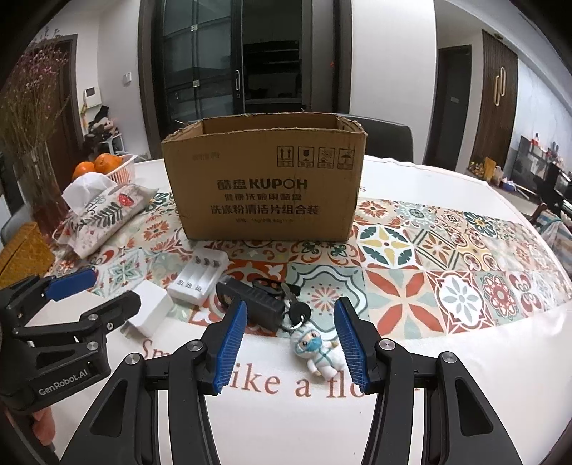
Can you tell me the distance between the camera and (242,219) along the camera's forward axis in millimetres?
270

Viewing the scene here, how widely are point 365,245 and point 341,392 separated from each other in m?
0.197

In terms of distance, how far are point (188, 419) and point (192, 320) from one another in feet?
0.585

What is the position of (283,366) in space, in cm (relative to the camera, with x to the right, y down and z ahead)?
(-0.5, 10.3, 17.0)

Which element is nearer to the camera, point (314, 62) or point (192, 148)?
point (192, 148)

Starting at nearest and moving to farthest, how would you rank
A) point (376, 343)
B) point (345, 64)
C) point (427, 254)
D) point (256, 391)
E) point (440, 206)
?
point (376, 343)
point (256, 391)
point (427, 254)
point (440, 206)
point (345, 64)

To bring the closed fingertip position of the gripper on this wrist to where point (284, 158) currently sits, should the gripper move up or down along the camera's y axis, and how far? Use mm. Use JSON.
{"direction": "up", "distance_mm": 127}

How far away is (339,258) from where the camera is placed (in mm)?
272

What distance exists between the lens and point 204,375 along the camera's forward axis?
0.062 metres

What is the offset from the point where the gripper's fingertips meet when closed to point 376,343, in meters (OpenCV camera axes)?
(0.031, -0.001, -0.059)

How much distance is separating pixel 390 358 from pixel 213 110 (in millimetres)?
1760

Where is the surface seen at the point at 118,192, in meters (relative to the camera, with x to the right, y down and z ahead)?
(-0.329, -0.104, 0.323)

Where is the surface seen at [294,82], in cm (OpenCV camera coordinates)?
(7.1, -246.7, 265.2)

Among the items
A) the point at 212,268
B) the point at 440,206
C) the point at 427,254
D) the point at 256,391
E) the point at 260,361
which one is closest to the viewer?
the point at 256,391

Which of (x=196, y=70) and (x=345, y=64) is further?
(x=196, y=70)

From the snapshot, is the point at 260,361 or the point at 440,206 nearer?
the point at 260,361

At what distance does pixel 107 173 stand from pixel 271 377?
0.574 metres

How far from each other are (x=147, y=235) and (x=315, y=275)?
277 mm

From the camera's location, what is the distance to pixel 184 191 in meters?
0.242

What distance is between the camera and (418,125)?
1.154 m

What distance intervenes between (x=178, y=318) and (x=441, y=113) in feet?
13.012

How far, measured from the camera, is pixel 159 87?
1.175 meters

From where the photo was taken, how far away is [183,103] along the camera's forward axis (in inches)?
50.99

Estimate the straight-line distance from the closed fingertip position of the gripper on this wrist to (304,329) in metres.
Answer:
0.056

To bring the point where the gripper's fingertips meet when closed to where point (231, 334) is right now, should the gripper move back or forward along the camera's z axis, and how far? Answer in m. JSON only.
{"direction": "back", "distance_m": 0.043}

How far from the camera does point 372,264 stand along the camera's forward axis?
0.263 m

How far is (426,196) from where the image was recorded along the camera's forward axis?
0.417 meters
